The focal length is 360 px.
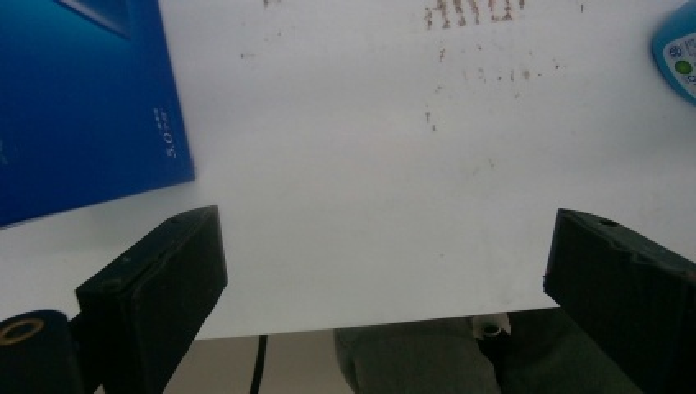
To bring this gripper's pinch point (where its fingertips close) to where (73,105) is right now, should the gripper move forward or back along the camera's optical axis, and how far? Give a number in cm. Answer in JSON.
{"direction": "forward", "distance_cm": 5.3}

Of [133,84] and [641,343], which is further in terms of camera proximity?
[133,84]

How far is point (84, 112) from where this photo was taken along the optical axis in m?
0.173

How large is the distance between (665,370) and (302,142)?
0.239 m

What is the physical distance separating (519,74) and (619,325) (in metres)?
0.231

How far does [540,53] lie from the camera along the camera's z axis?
25.6cm

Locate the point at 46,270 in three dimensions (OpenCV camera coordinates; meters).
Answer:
(-0.252, 0.061, 0.295)

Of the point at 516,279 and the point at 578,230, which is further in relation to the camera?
the point at 516,279

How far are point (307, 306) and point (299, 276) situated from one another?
2.6cm

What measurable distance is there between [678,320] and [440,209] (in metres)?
0.217

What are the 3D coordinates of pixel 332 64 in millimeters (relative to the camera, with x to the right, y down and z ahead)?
(-12, -98, 262)

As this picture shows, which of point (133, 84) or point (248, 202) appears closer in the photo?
point (133, 84)

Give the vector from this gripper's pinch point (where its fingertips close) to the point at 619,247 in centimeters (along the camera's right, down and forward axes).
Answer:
(4.5, 0.3, -4.3)

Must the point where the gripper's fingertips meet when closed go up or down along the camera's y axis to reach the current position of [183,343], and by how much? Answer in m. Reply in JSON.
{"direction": "down", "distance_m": 0.023}

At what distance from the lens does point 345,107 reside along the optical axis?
266 mm

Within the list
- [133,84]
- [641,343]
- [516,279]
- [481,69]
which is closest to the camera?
[641,343]

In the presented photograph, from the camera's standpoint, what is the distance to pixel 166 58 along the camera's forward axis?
0.258 metres

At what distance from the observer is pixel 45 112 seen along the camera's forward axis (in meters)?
0.152

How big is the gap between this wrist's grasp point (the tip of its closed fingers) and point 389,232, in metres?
0.170

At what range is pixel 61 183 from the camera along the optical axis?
156 mm

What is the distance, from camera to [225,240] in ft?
0.940

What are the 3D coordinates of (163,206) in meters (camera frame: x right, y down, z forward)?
(-0.148, 0.007, 0.284)

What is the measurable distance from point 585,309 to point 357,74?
0.221 m

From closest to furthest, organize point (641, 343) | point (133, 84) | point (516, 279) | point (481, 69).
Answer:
point (641, 343) → point (133, 84) → point (481, 69) → point (516, 279)

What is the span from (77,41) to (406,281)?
0.257m

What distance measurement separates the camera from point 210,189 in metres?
0.280

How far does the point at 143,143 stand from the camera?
0.712 feet
